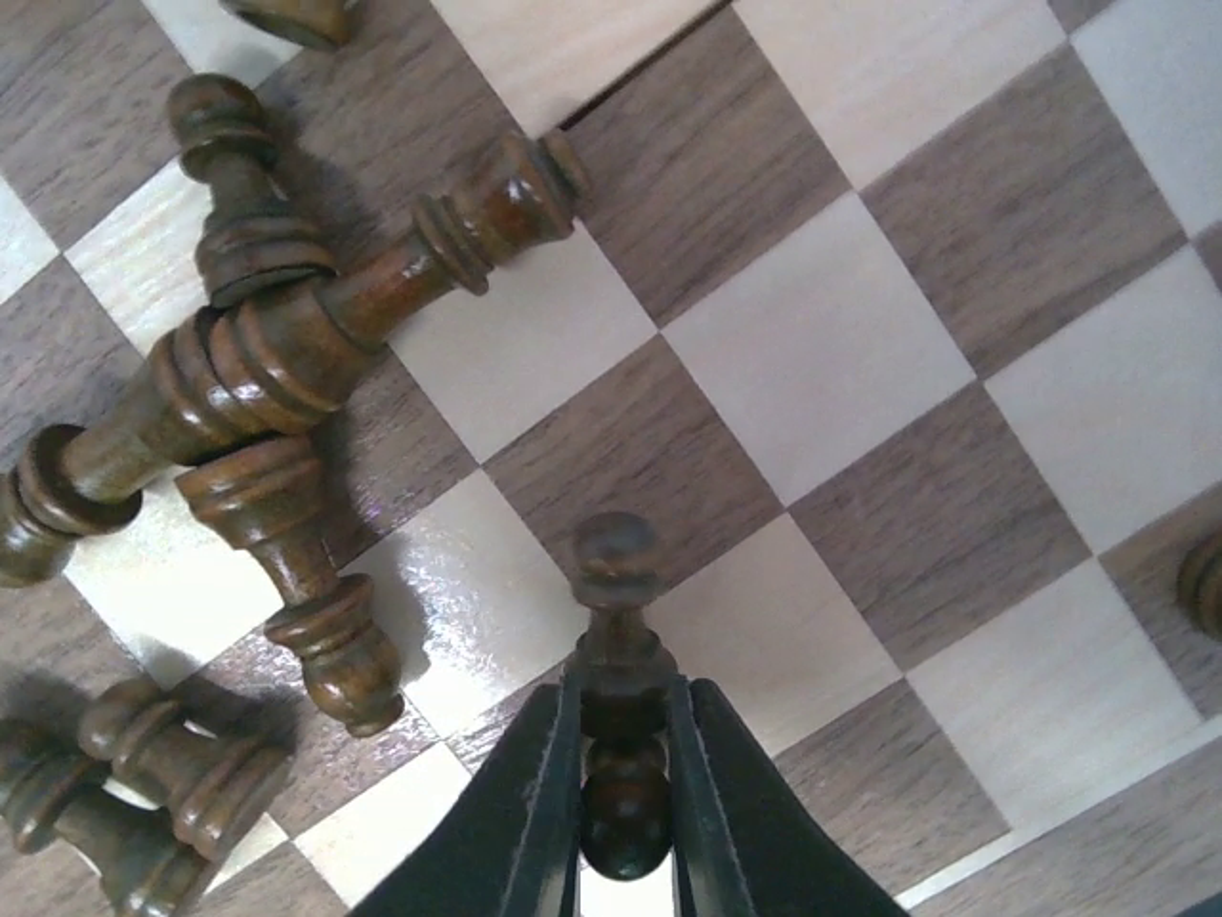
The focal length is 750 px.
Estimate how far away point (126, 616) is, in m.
0.111
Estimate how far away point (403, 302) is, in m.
0.089
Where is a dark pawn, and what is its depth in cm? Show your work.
Location: (214, 784)
Edges: (98, 698), (258, 815)
Size in pixels = √((258 - 98)² + (815 - 698)²) = 198 px
True size ≈ 2.8 cm
Depth = focal length × true size / size in pixels = 750 × 2.8 / 198 = 10.6 cm
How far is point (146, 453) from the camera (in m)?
0.093
